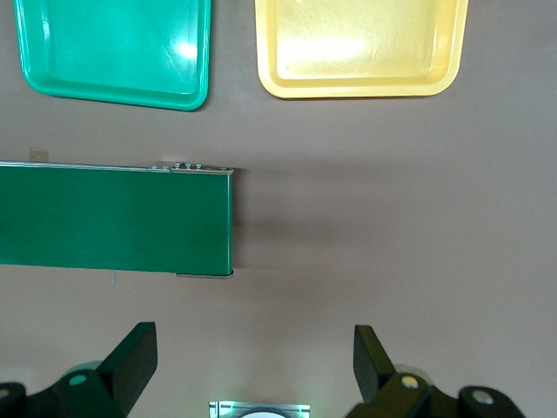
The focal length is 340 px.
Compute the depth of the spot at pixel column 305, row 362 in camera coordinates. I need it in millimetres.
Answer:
That's 619 mm.
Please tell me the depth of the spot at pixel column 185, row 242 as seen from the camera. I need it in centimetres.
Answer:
Estimated at 47.8 cm.
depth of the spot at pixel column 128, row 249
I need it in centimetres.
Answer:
Somewhere near 48.0 cm.
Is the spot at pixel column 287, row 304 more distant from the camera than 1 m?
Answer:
no
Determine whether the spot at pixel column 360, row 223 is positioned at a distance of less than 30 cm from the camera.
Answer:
no
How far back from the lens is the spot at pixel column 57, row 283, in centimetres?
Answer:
Depth: 58.0 cm.
